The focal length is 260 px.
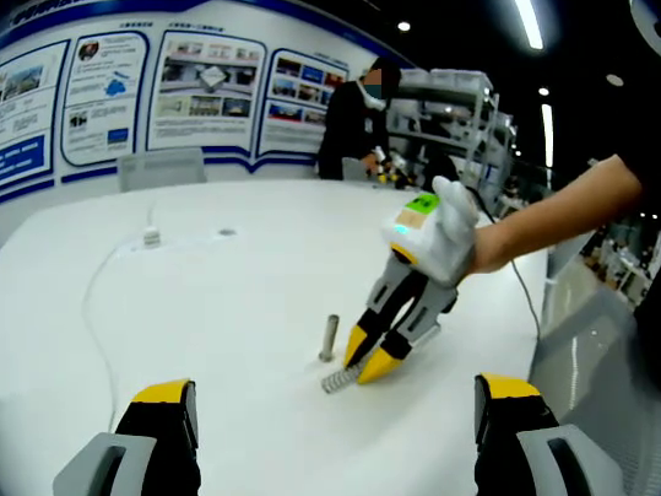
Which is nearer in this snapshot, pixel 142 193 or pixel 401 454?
pixel 401 454

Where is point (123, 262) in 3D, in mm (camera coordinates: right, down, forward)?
(-367, 20, 353)

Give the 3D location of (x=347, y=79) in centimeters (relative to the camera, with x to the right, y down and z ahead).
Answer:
(18.8, -189.0, 246.8)

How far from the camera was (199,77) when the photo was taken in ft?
5.084

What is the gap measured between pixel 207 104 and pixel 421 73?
212.0cm

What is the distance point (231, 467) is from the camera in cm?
13.5

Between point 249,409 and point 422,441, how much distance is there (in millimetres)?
161

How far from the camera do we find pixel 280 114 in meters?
2.183

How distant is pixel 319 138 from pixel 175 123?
4.825 feet

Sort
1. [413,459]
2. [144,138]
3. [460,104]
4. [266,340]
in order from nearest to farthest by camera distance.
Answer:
[413,459] → [266,340] → [144,138] → [460,104]

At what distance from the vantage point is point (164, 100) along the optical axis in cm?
145.4

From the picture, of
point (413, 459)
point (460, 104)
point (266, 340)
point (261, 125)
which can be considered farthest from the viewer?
point (460, 104)

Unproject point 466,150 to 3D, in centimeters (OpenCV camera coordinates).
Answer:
(125.1, -91.5, 205.1)

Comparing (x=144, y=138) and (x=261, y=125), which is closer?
(x=144, y=138)

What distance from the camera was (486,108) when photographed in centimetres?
211.0

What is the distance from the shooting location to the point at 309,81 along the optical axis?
86.70 inches

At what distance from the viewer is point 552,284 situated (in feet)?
2.527

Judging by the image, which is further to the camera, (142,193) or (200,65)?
(200,65)

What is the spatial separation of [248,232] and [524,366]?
0.579 m

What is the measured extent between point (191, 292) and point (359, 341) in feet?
0.794

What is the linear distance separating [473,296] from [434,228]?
0.347m

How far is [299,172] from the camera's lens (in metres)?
2.619

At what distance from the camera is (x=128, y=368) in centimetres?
18.5
